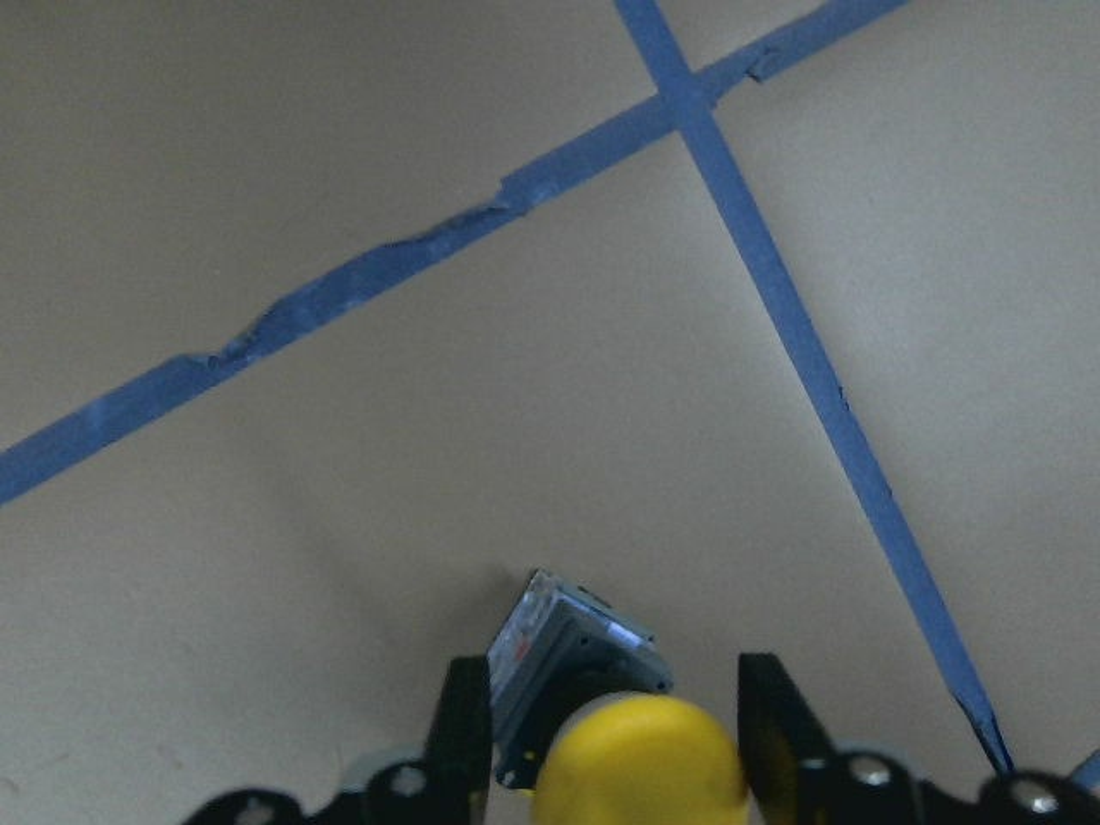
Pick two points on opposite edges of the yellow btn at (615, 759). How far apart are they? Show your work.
True size ≈ 3.4 cm
Opposite edges: (547, 759), (739, 759)
Apparent size = 739 - 547 = 192 px
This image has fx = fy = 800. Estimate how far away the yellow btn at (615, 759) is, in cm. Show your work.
Depth = focal length × true size / apparent size = 800 × 3.4 / 192 = 14.2 cm
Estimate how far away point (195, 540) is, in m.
0.187
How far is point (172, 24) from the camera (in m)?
0.176
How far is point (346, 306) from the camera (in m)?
0.189
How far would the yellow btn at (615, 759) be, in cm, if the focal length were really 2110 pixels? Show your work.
Depth = focal length × true size / apparent size = 2110 × 3.4 / 192 = 37.4 cm
